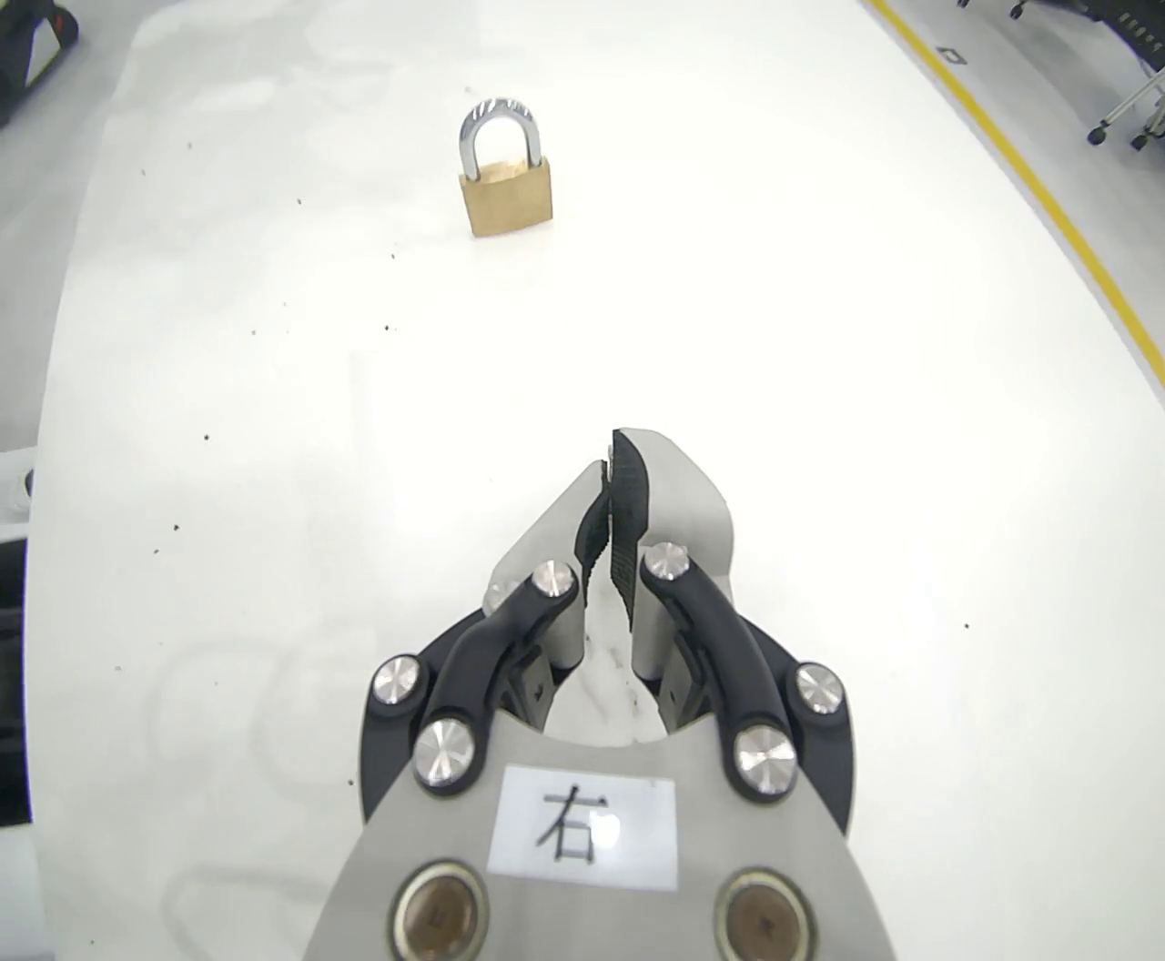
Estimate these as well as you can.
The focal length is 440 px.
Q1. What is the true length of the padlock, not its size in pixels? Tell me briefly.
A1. About 5.9 centimeters, I think.

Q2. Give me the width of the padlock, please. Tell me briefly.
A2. roughly 4.0 centimeters

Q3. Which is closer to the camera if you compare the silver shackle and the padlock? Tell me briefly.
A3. The silver shackle is closer to the camera.

